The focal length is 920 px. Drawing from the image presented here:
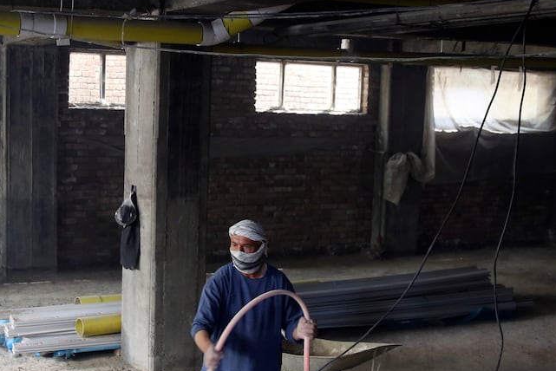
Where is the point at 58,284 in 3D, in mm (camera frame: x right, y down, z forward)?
(-2676, 1211, 10945)

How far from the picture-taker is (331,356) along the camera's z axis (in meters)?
6.04

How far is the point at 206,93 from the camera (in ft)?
24.8

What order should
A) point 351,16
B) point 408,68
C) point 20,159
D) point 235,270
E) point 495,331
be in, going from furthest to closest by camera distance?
1. point 408,68
2. point 20,159
3. point 495,331
4. point 351,16
5. point 235,270

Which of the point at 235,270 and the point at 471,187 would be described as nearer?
the point at 235,270

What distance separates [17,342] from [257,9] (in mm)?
3542

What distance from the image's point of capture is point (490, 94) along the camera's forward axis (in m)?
15.3

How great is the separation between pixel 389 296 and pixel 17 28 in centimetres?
490

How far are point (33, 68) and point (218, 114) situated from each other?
8.73ft

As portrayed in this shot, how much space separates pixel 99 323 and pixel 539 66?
6.13m

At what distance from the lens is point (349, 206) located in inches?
554

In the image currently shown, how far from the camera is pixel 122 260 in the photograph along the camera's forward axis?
7.41 metres

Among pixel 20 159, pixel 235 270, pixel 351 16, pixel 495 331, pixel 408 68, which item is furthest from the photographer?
pixel 408 68

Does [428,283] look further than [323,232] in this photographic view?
No

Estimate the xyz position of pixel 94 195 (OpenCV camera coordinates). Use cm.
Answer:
(-244, 13, 1203)

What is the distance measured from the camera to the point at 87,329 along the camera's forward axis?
7804mm

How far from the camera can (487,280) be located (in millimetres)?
10233

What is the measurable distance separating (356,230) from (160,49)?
295 inches

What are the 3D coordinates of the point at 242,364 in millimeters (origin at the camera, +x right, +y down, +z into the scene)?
(-180, 907, 4608)

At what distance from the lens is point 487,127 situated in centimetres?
1448

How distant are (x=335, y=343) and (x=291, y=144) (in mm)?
7364

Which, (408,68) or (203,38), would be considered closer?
(203,38)

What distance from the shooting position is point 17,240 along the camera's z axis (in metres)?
11.4
